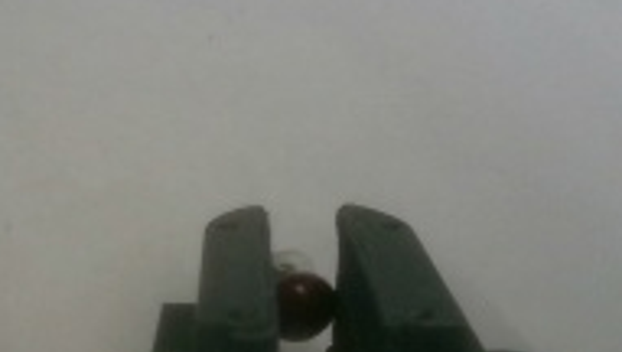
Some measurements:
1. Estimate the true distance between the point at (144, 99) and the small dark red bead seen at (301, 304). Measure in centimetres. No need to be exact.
That's roughly 8 cm.
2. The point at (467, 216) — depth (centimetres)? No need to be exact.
14 cm.
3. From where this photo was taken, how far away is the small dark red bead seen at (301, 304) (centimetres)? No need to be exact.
Its depth is about 9 cm.
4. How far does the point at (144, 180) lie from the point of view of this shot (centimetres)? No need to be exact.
Estimated at 14 cm.
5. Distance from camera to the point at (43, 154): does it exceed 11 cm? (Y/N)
Y
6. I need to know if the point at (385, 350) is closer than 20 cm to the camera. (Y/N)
Y
